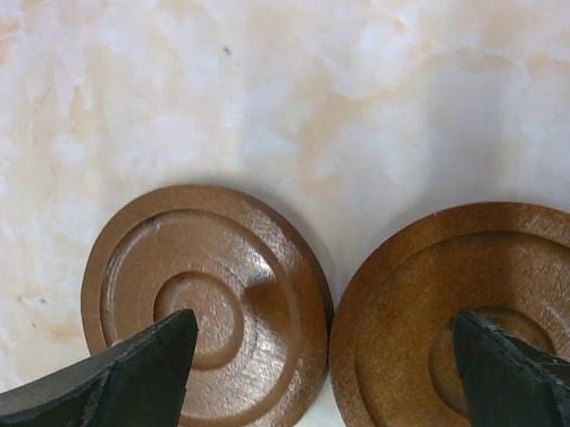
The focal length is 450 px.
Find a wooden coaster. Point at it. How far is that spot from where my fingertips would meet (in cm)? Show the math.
Where the fingertips would meet: at (324, 323), depth ≈ 14.9 cm
Wooden coaster: at (208, 249), depth ≈ 16.9 cm
Forward = object depth - fingertip depth = 16.9 - 14.9 = 2.0 cm
Right of the fingertips ≈ -4.4 cm
Down from the fingertips ≈ -2.6 cm
Distance = √(forward² + right² + down²) = √(2.0² + (-4.4)² + (-2.6)²) = 5.5 cm
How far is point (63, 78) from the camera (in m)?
0.188
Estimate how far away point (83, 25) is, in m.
0.181
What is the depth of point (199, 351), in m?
0.179
